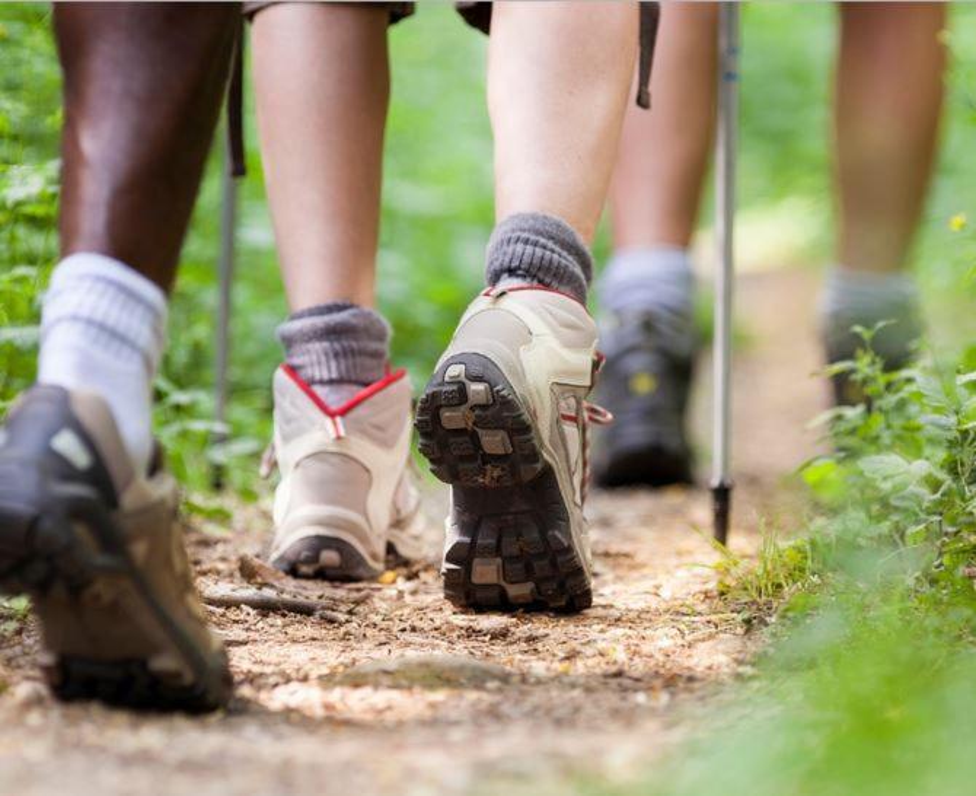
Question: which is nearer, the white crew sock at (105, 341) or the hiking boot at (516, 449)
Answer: The white crew sock, it seems.

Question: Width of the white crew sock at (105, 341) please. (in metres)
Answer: It measures about 0.081 m.

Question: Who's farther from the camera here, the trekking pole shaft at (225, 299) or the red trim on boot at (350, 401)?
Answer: The trekking pole shaft, it's more distant.

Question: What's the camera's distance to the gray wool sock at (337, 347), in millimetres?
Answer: Roughly 1816 mm from the viewpoint.

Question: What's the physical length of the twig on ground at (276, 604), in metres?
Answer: Roughly 0.114 m.

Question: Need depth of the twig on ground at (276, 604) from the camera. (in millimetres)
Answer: The twig on ground at (276, 604) sits about 1667 mm away.

